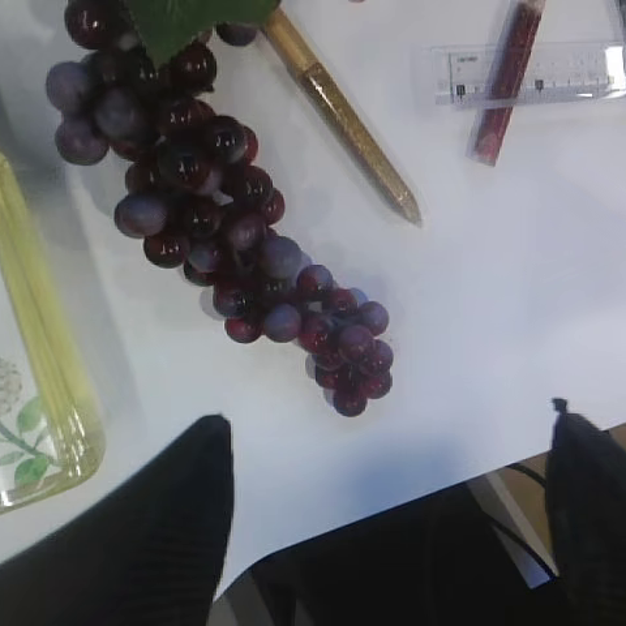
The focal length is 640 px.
[request] The gripper tips — how far from the bottle at x=33, y=436 (cm)? No need to be exact. Answer in a sentence.
[reply] The gap from the gripper tips to the bottle at x=33, y=436 is around 18cm.
